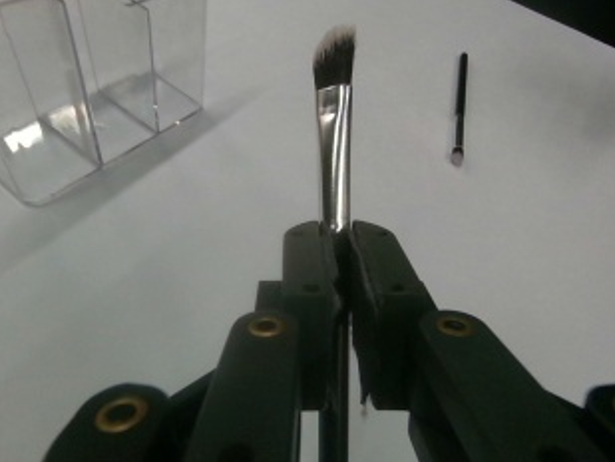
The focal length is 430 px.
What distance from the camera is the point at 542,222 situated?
290mm

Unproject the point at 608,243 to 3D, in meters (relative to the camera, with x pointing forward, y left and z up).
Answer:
(0.290, -0.199, -0.009)

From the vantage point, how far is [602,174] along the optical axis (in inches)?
13.27

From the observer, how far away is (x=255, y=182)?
25.6cm

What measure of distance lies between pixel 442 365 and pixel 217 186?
20.5 cm

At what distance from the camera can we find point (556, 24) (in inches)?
19.28

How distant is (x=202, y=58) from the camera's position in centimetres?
25.1

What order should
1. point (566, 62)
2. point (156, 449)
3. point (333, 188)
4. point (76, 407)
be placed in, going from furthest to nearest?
1. point (566, 62)
2. point (76, 407)
3. point (333, 188)
4. point (156, 449)

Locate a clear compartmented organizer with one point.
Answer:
(60, 82)

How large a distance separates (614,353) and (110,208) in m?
0.283

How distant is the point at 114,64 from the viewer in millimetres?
200

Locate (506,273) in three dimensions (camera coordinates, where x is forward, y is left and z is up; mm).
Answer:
(256, -117, -25)

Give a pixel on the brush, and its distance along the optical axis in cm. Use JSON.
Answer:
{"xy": [333, 122], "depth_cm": 8.5}

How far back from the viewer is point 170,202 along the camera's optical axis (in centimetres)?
23.4

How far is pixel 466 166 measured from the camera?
0.308 meters

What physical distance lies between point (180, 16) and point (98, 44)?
50 millimetres

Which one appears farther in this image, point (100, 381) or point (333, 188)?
point (100, 381)

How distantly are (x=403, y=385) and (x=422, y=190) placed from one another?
0.732 ft

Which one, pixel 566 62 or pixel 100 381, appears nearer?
pixel 100 381
